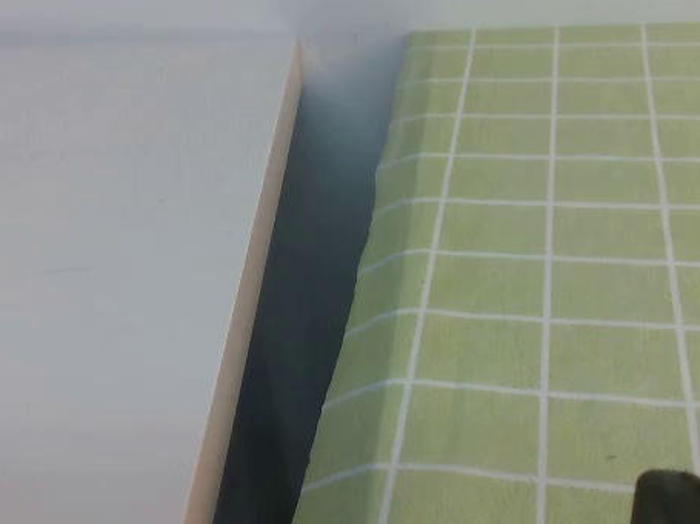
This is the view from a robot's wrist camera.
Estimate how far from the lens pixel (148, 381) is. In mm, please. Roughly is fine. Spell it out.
three hundred fifty-five millimetres
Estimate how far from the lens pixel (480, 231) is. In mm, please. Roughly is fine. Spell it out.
four hundred millimetres
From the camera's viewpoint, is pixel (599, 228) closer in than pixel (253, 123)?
yes
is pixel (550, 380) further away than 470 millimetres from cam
no
